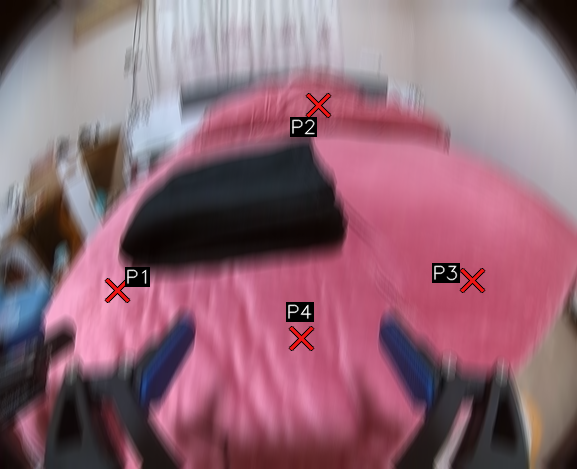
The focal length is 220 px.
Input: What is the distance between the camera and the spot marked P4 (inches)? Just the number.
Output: 7.5
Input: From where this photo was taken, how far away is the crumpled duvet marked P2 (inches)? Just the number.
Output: 40.1
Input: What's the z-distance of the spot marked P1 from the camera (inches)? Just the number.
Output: 9.2
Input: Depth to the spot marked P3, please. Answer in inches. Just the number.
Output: 8.3
